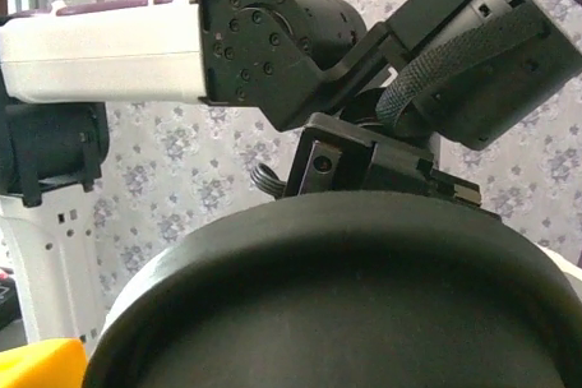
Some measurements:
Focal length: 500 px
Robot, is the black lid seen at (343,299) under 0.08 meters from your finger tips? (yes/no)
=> Yes
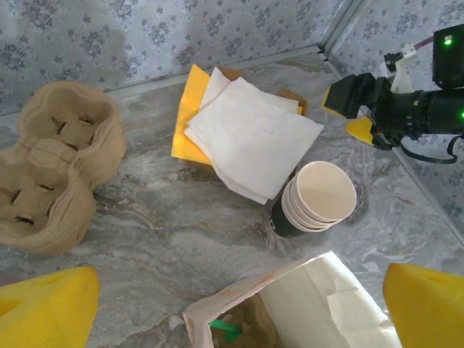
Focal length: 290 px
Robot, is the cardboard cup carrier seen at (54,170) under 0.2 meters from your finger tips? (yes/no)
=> No
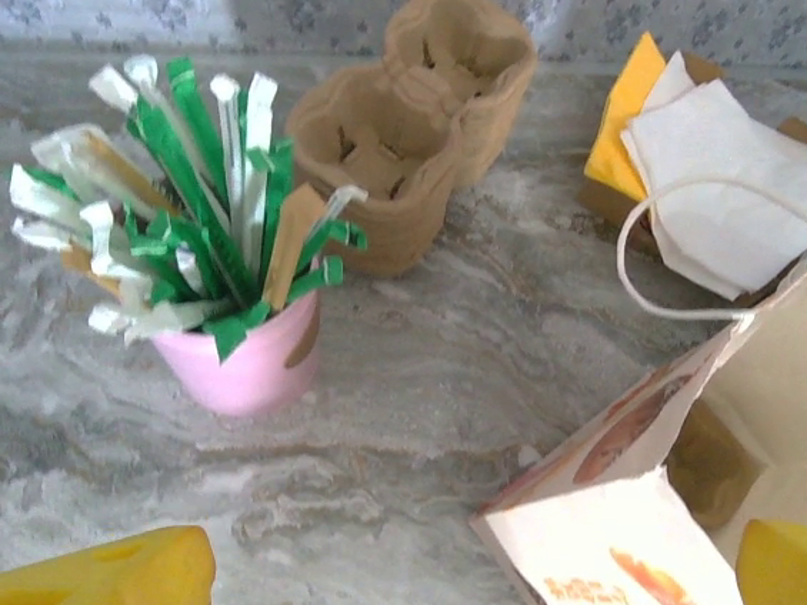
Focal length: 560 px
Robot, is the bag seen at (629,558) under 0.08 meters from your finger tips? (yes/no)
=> No
